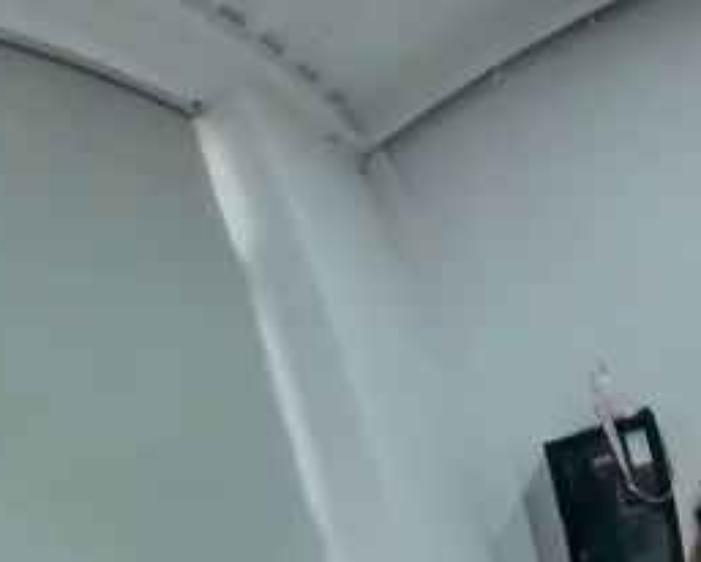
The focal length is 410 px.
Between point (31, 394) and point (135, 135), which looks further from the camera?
point (135, 135)

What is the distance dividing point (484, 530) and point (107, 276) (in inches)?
61.14

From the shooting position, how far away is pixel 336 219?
60.47 inches

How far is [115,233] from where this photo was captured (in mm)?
908

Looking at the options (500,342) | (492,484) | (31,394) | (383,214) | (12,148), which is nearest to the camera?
(31,394)

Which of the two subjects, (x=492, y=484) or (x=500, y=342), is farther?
(x=500, y=342)

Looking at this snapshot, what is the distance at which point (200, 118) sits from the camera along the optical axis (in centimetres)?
153.2

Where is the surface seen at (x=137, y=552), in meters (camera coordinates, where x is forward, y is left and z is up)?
(0.523, 0.349, -0.443)

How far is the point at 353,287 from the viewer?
132.9 cm

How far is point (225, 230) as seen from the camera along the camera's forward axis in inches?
51.21

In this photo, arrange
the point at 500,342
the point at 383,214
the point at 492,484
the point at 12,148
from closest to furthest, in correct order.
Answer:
1. the point at 12,148
2. the point at 492,484
3. the point at 500,342
4. the point at 383,214

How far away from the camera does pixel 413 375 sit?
1420 millimetres

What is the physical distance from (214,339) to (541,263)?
1423mm

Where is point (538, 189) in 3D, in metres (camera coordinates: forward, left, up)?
(1.914, -0.808, 0.420)

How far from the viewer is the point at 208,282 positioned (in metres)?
1.092

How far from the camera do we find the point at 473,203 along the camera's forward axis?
2.043m

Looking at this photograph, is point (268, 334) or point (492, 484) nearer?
point (268, 334)

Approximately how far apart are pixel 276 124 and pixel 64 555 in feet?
4.996

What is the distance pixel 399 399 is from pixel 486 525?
758mm

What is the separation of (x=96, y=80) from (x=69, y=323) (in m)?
0.942

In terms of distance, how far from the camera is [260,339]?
1.152 meters

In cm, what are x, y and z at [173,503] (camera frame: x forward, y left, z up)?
(63.8, 32.2, -40.2)

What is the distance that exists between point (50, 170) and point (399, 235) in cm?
157.3
